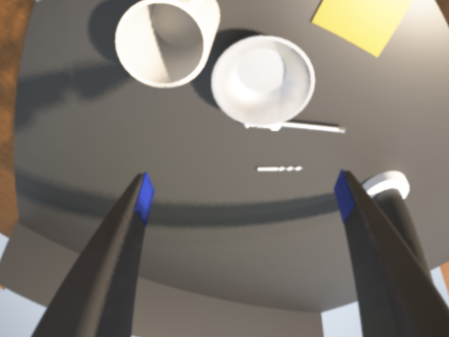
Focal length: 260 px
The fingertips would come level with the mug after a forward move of 17.2 centimeters.
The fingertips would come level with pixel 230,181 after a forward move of 17.2 centimeters.
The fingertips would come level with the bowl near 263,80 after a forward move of 17.0 centimeters.
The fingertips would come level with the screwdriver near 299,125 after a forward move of 16.1 centimeters.
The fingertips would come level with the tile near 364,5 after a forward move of 17.2 centimeters.
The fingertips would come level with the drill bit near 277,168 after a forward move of 16.9 centimeters.
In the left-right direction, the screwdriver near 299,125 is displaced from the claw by 6.5 centimeters to the right.
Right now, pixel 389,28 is 22.9 centimeters from the gripper tips.
